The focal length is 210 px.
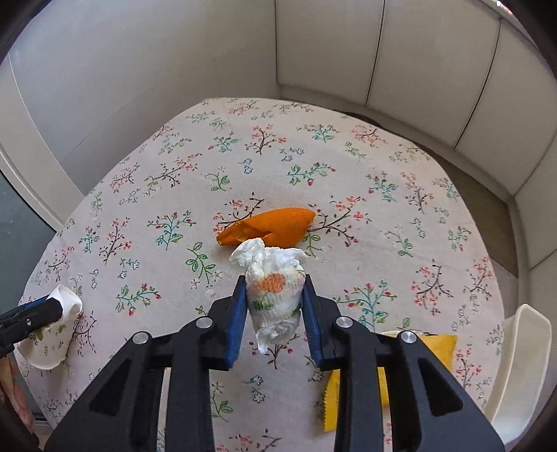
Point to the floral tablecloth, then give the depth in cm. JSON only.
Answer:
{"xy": [313, 156], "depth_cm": 23.7}

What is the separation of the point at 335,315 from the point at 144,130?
1.820 ft

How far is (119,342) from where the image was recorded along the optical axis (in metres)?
0.140

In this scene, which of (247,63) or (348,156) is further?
(247,63)

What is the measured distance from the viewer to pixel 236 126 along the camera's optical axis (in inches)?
10.92

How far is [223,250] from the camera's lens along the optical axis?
0.189 meters

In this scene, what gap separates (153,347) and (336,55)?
89.1cm

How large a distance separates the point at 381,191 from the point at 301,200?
0.304ft

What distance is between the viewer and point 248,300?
0.347 ft

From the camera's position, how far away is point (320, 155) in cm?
23.7

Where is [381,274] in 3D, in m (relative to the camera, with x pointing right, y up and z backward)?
(0.095, -0.040, -0.172)

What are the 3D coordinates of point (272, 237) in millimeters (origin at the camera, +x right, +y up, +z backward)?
(-1, -6, -178)

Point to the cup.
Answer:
[52,344]

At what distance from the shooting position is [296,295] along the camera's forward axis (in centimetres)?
10.3

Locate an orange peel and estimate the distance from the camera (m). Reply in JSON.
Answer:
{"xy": [275, 226], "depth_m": 0.178}

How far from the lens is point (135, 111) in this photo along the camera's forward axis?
1.192ft

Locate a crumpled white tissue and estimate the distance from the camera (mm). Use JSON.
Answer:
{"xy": [275, 278], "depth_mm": 101}

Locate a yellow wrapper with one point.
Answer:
(435, 351)

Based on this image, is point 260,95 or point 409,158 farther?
point 260,95

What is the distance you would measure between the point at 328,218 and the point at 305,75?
0.808 m

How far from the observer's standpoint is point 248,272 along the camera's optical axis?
0.349ft

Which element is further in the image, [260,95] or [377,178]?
[260,95]
